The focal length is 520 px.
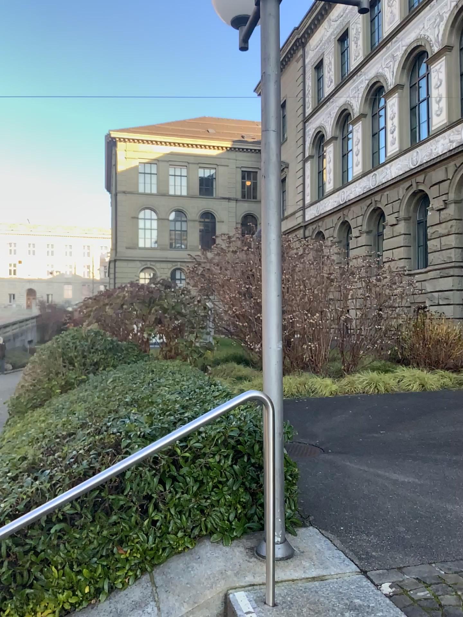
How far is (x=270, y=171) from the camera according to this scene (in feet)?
9.18

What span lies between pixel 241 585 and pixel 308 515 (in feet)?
3.29

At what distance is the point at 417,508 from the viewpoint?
3518 mm

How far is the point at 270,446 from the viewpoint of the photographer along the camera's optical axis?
2377 millimetres

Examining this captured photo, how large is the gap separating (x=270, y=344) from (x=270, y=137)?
1.12 meters

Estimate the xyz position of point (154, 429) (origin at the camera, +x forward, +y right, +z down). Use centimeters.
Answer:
(356, -52, 88)

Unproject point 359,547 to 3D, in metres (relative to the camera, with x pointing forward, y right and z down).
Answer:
(2.93, 0.73, 1.39)

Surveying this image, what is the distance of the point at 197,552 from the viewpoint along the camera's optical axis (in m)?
2.93

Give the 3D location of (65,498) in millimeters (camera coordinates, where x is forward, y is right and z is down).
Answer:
(2289, -732, 873)

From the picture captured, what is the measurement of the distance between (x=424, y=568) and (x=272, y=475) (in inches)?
40.1

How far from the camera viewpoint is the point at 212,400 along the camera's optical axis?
3.97 metres

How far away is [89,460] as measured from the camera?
3271 millimetres

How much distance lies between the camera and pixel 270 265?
9.40 feet

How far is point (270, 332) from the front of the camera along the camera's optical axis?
112 inches

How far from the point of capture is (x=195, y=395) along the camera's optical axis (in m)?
4.04

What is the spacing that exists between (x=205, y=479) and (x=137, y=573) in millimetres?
634

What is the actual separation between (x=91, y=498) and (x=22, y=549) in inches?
18.4
